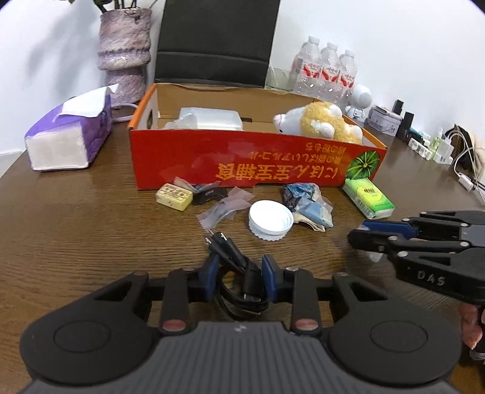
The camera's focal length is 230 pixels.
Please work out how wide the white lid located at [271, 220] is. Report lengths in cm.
4.3 cm.
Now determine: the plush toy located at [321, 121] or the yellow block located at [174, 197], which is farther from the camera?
The plush toy.
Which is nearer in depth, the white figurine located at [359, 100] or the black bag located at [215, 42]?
The black bag.
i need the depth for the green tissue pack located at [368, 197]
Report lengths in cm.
25.5 cm.
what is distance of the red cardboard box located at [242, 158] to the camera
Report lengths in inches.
9.0 in.
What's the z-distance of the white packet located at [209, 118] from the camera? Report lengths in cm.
28.7 cm.
